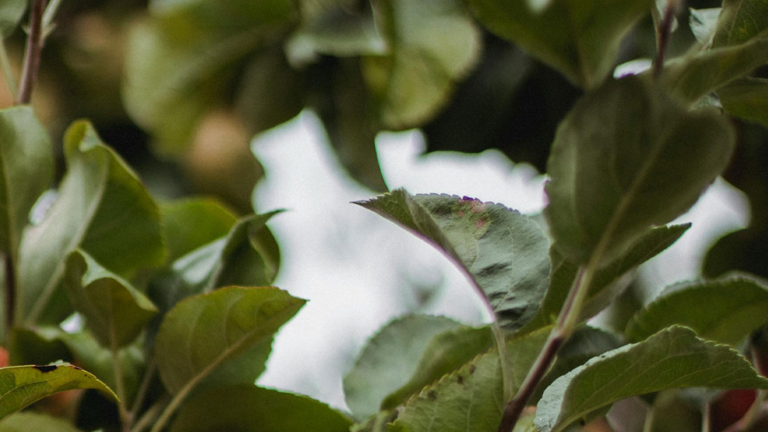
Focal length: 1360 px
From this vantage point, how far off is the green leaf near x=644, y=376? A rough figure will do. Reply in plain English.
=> About 39cm.
